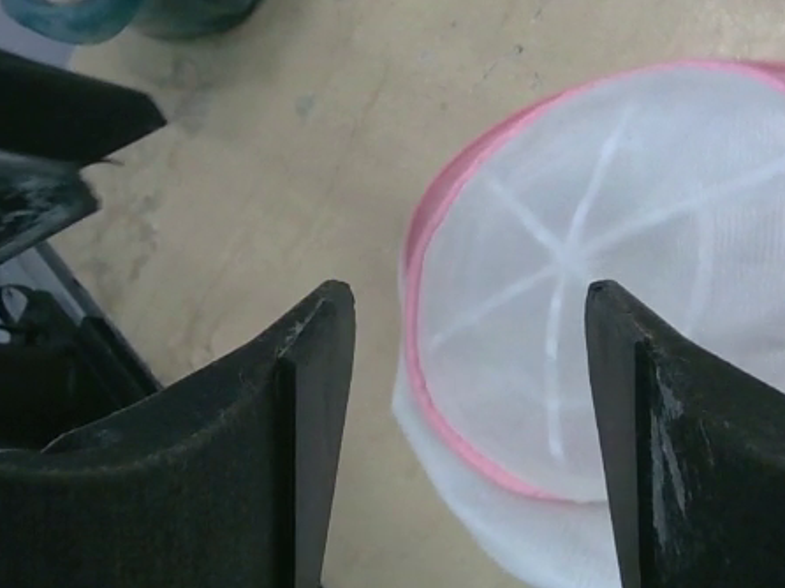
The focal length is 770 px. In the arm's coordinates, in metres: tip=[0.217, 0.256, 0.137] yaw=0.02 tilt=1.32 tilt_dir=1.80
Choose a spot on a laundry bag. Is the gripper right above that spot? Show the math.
Laundry bag: at (708, 182)
Going straight down, the gripper lands at: (723, 371)
Error right in the image ≈ 0.019 m
Error up in the image ≈ 0.046 m
Image right, in the arm's axes = (cos(yaw), sin(yaw)) = (cos(0.02), sin(0.02)) = (1.000, 0.020)
Image up, in the arm's axes = (-sin(yaw), cos(yaw)) = (-0.020, 1.000)
Move = error right × image right + error up × image up = 0.019 × (1.000, 0.020) + 0.046 × (-0.020, 1.000) = (0.018, 0.046) m
Target = tip + move = (0.217, 0.256) + (0.018, 0.046) = (0.235, 0.302) m
Distance to move = √(0.018² + 0.046²) = 0.049 m
Lined up (within 0.02 m)? 0.049 ≥ 0.02, so no
